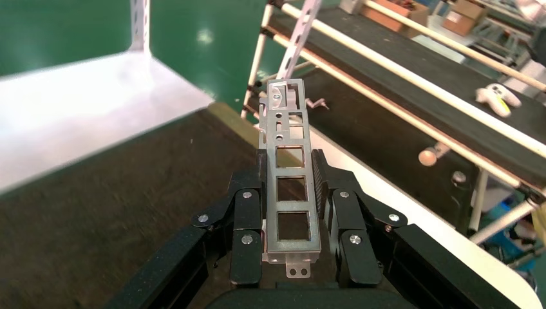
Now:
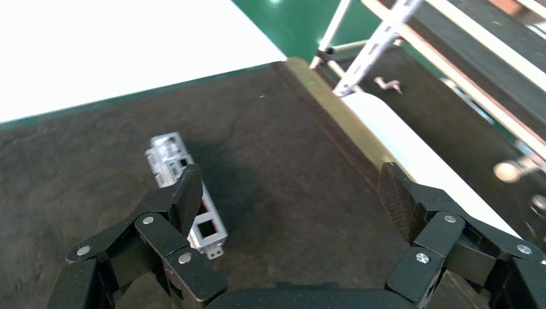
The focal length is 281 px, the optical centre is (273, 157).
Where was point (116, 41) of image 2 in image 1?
[50, 114]
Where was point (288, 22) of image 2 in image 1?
[218, 62]
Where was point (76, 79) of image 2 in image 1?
[14, 157]
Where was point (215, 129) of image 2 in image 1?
[154, 176]
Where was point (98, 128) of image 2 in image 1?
[47, 197]
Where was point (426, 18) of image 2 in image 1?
[327, 46]
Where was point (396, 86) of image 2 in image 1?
[323, 103]
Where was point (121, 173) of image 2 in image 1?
[75, 230]
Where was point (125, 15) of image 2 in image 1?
[55, 89]
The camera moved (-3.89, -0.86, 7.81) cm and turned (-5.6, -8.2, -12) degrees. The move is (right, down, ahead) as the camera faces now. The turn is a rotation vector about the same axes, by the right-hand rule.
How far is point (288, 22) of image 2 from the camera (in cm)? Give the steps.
Match in image 1: (218, 62)
Lens distortion: small
Corrected for the turn = (218, 62) rotated by (5.6, 8.2, 12) degrees = (282, 26)
Disparity in x = 282 - 288 = -6 px, too small to triangulate
Estimated depth ≈ 188.3 cm
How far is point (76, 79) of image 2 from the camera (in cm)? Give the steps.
Match in image 1: (14, 157)
Lens distortion: small
Corrected for the turn = (14, 157) rotated by (5.6, 8.2, 12) degrees = (85, 86)
Disparity in x = 85 - 76 = 9 px, too small to triangulate
Estimated depth ≈ 43.5 cm
